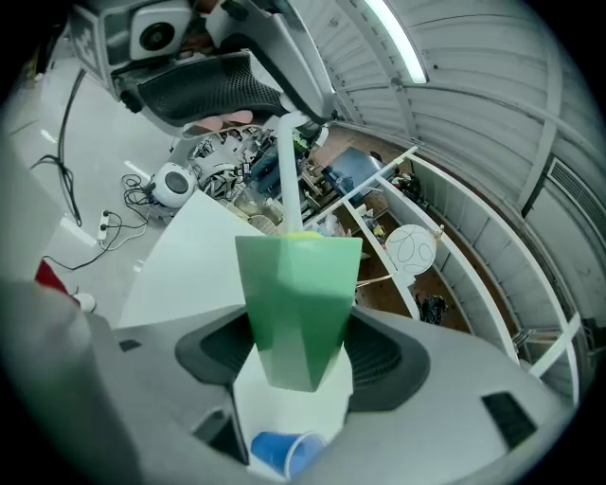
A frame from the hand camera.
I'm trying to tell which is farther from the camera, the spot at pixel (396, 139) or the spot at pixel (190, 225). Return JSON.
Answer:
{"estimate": "spot at pixel (396, 139)"}
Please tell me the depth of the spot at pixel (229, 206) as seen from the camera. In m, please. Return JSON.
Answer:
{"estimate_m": 1.35}
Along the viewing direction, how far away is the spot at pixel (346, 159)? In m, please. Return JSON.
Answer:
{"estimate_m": 2.21}
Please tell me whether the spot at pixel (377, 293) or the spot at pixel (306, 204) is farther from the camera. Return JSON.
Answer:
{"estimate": "spot at pixel (306, 204)"}
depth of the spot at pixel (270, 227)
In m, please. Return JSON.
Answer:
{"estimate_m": 1.26}
